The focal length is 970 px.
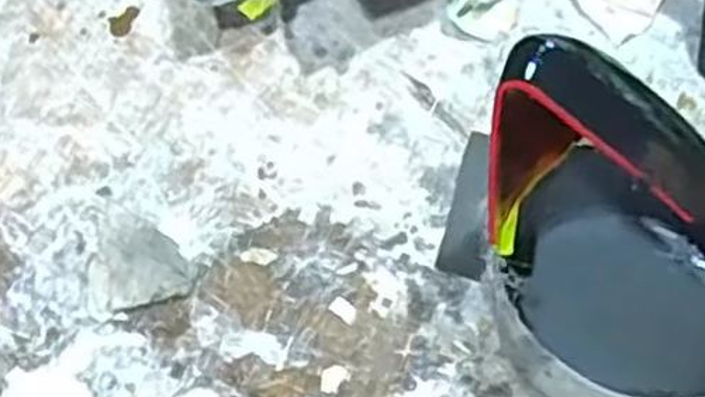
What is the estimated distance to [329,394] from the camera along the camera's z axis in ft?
2.210

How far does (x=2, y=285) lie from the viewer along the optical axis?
28.07 inches

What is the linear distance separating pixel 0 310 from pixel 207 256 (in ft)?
0.504

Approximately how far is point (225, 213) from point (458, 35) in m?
0.237

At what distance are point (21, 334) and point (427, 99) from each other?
0.353 m

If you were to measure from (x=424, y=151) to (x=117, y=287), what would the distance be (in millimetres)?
253

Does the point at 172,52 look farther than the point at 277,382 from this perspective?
Yes

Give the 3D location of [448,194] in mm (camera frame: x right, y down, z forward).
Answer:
(72, -3, 738)

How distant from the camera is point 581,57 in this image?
0.510m

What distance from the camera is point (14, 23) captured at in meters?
0.809

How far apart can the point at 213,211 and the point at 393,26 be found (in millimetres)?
215

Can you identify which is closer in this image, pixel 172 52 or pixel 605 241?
pixel 605 241

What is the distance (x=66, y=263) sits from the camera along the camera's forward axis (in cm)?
71.7

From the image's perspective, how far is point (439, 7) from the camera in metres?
0.804

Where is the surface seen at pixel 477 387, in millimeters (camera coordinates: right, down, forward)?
(85, 129, 669)

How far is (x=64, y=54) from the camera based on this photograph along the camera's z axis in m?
0.793

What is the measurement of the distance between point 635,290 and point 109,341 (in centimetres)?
37.2

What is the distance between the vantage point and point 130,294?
70.8cm

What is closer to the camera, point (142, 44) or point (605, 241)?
point (605, 241)

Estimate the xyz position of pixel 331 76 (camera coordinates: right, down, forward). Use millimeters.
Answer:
(-17, -99, 786)

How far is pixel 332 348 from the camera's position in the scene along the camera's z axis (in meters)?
0.690
